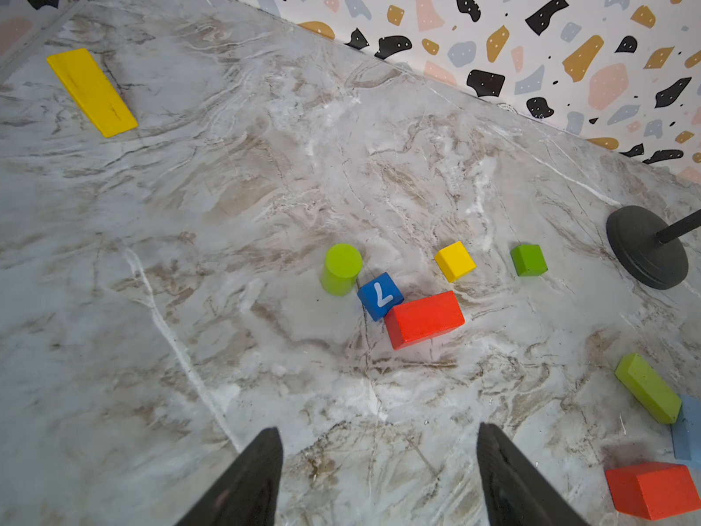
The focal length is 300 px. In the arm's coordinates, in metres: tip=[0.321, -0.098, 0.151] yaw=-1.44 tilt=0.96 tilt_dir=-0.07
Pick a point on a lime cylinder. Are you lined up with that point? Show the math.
Lime cylinder: pixel (345, 264)
Spot straight below the gripper: (326, 441)
Error right in the image ~ 0.001 m
Error up in the image ~ 0.118 m
Image right, in the arm's axes = (cos(yaw), sin(yaw)) = (cos(-1.44), sin(-1.44)) = (0.130, -0.991)
Image up, in the arm's axes = (-sin(yaw), cos(yaw)) = (0.991, 0.130)
Move = error right * image right + error up * image up = 0.001 * (0.130, -0.991) + 0.118 * (0.991, 0.130) = (0.117, 0.014) m
Goal = tip + move = (0.321, -0.098) + (0.117, 0.014) = (0.438, -0.084) m
Length of the move = sqrt(0.117**2 + 0.014**2) = 0.118 m
Lined up (within 0.02 m)? 0.118 >= 0.02, so no
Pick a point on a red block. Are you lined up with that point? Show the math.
Red block: pixel (418, 320)
Spot straight below the gripper: (326, 441)
Error right in the image ~ 0.065 m
Error up in the image ~ 0.081 m
Image right, in the arm's axes = (cos(yaw), sin(yaw)) = (cos(-1.44), sin(-1.44)) = (0.130, -0.991)
Image up, in the arm's axes = (-sin(yaw), cos(yaw)) = (0.991, 0.130)
Move = error right * image right + error up * image up = 0.065 * (0.130, -0.991) + 0.081 * (0.991, 0.130) = (0.089, -0.054) m
Goal = tip + move = (0.321, -0.098) + (0.089, -0.054) = (0.410, -0.152) m
Length of the move = sqrt(0.089**2 + (-0.054)**2) = 0.104 m
Lined up (within 0.02 m)? 0.104 >= 0.02, so no
